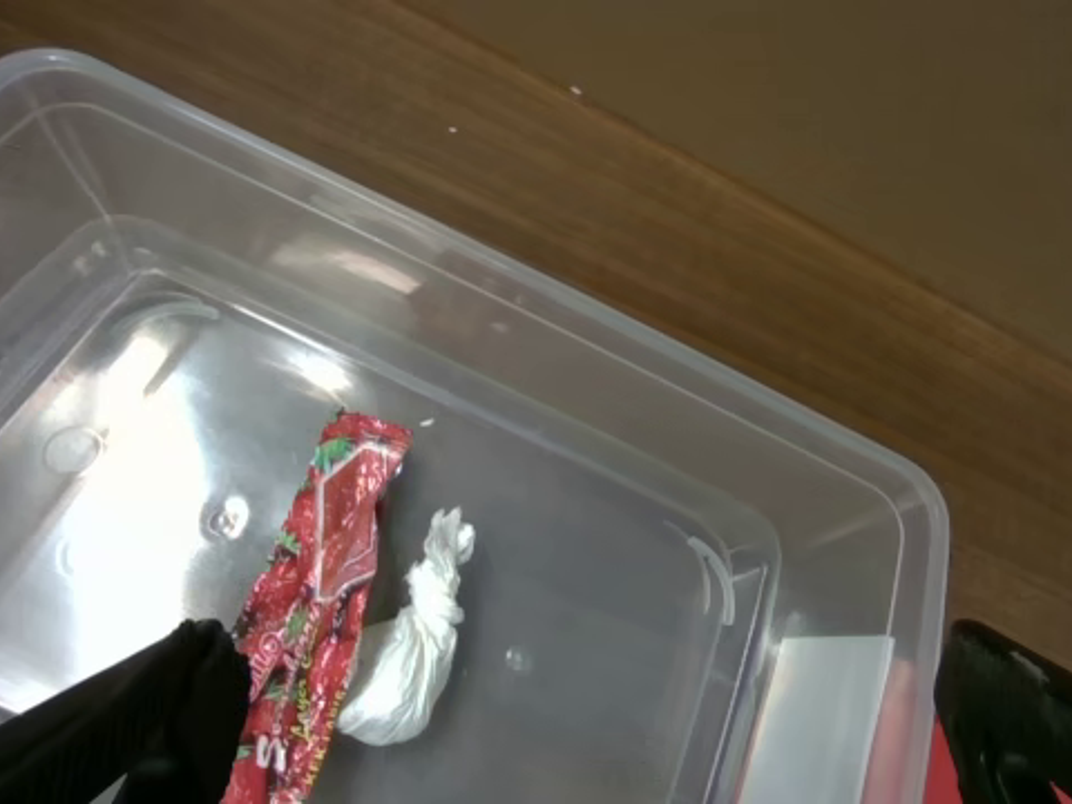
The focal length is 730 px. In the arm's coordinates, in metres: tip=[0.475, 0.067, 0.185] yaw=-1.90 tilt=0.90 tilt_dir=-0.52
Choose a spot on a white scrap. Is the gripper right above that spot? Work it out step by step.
White scrap: pixel (409, 657)
Going straight down, the gripper lands at: (466, 704)
Gap right in the image: about -0.021 m
Gap up in the image: about 0.013 m
Image right, in the arm's axes = (cos(yaw), sin(yaw)) = (cos(-1.90), sin(-1.90)) = (-0.323, -0.946)
Image up, in the arm's axes = (-sin(yaw), cos(yaw)) = (0.946, -0.323)
Move = gap right * image right + gap up * image up = -0.021 * (-0.323, -0.946) + 0.013 * (0.946, -0.323) = (0.019, 0.016) m
Goal = tip + move = (0.475, 0.067) + (0.019, 0.016) = (0.494, 0.083) m
Length of the move = sqrt(0.019^2 + 0.016^2) = 0.025 m
Lined up (within 0.02 m)? 0.025 >= 0.02, so no
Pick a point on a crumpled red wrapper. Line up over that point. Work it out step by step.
Crumpled red wrapper: pixel (324, 568)
Going straight down, the gripper lands at: (466, 704)
Gap right in the image: about -0.053 m
Gap up in the image: about 0.041 m
Image right, in the arm's axes = (cos(yaw), sin(yaw)) = (cos(-1.90), sin(-1.90)) = (-0.323, -0.946)
Image up, in the arm's axes = (-sin(yaw), cos(yaw)) = (0.946, -0.323)
Move = gap right * image right + gap up * image up = -0.053 * (-0.323, -0.946) + 0.041 * (0.946, -0.323) = (0.056, 0.037) m
Goal = tip + move = (0.475, 0.067) + (0.056, 0.037) = (0.531, 0.104) m
Length of the move = sqrt(0.056^2 + 0.037^2) = 0.067 m
Lined up to begin with (within 0.02 m)? 0.067 >= 0.02, so no
